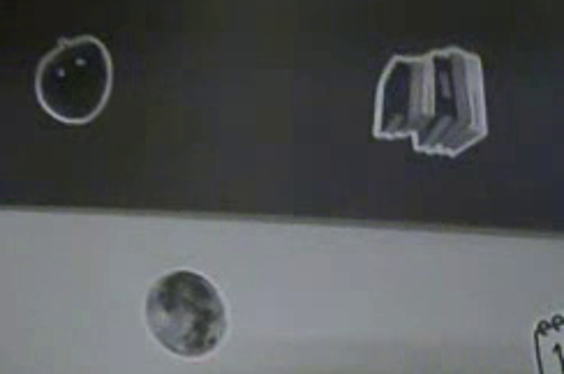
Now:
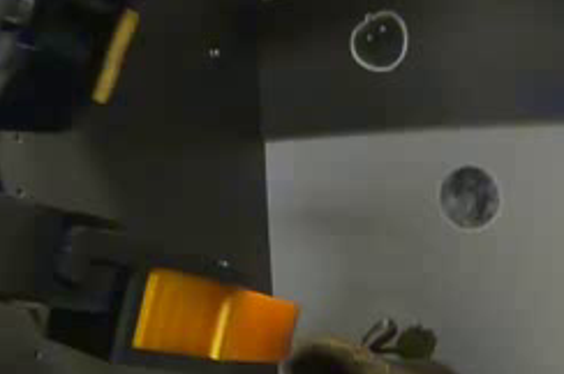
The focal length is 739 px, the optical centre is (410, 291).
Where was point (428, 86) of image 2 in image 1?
[137, 151]
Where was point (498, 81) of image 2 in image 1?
[229, 153]
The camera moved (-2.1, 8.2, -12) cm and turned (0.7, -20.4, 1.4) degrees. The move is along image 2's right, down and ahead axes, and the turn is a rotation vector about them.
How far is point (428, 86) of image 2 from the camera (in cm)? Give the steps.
In image 1: (137, 151)
Lens distortion: too large to triangulate
Estimated depth ~ 45.1 cm
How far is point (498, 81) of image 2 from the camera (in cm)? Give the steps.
In image 1: (229, 153)
Lens distortion: too large to triangulate
Estimated depth ~ 42.9 cm
